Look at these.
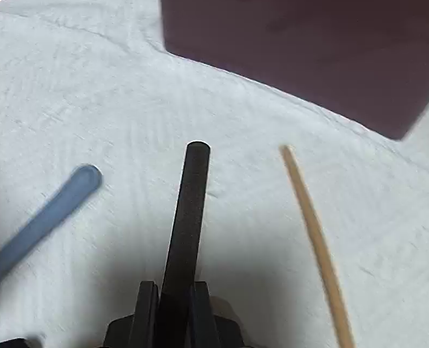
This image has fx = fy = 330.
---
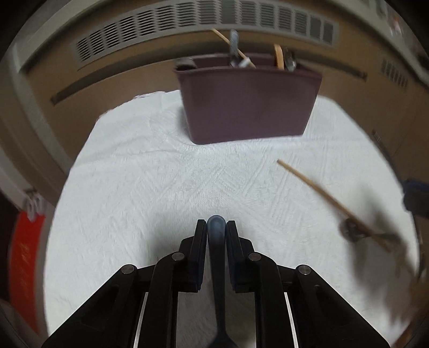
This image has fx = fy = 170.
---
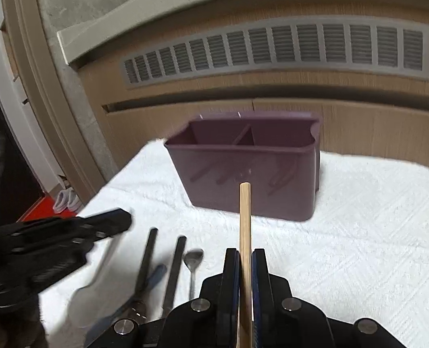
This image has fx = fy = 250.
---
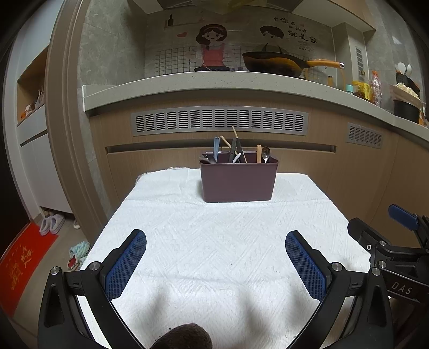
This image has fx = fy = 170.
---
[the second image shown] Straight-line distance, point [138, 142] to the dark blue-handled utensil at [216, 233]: 189 mm.
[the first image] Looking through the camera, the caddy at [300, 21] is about 161 mm away.
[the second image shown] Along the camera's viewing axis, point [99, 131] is 265 mm out.
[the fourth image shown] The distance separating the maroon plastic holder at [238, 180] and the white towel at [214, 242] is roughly 155 mm.
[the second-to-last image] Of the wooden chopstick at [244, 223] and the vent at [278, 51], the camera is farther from the vent.
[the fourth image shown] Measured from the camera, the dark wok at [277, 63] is 532 mm away.
